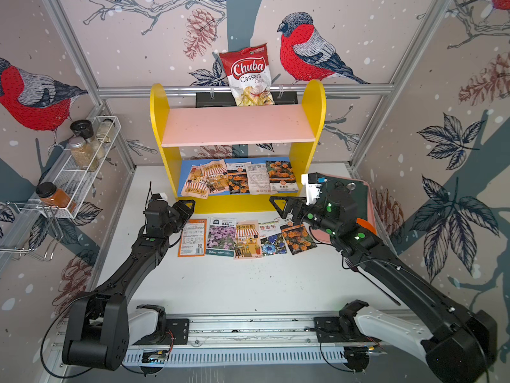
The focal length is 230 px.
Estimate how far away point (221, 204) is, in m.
1.066
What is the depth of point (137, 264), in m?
0.541
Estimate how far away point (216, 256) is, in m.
0.913
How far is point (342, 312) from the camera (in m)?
0.679
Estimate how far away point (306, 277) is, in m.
0.867
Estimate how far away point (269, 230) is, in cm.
98.1
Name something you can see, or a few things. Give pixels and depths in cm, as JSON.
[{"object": "white wire spice rack", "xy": [77, 170], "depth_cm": 78.6}, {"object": "silver lid spice jar", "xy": [82, 154], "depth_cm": 72.5}]
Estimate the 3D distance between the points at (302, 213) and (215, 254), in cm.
42.2
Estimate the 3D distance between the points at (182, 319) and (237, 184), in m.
0.517
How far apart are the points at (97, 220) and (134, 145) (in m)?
0.414
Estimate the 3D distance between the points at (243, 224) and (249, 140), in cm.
41.0
